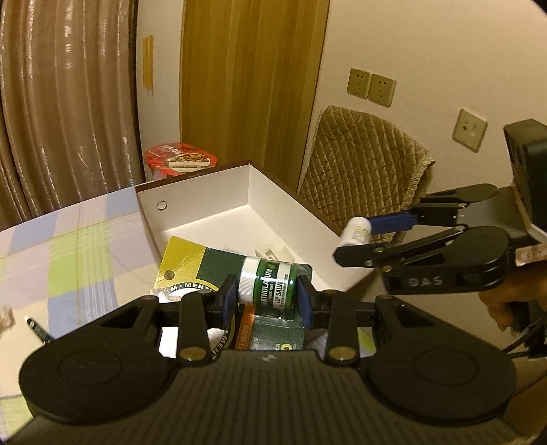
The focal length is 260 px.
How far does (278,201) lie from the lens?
0.465 m

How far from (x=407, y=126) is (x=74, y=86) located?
4.773ft

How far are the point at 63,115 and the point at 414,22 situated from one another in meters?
1.544

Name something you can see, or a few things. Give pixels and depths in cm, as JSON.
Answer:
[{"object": "quilted olive cover", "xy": [359, 161], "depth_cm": 71.4}, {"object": "lip salve pack", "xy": [267, 286], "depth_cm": 13.6}, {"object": "cream wall", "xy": [427, 51], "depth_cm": 46.1}]

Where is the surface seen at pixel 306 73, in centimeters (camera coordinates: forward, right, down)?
(75.6, 12.6, -48.9)

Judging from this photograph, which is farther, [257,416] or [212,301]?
[212,301]

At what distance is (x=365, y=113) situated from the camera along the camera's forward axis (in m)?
0.676

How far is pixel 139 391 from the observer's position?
42mm

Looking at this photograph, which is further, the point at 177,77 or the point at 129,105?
the point at 129,105

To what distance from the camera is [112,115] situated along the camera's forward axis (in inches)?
43.02

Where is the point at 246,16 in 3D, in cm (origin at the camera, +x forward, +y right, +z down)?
(52.3, -5.9, -54.1)

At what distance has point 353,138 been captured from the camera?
0.710m

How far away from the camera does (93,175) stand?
1.211m

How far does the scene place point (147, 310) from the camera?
0.260 ft

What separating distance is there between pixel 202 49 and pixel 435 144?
2.134 ft

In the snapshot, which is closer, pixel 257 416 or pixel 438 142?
pixel 257 416

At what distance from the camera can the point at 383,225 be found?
0.223 meters
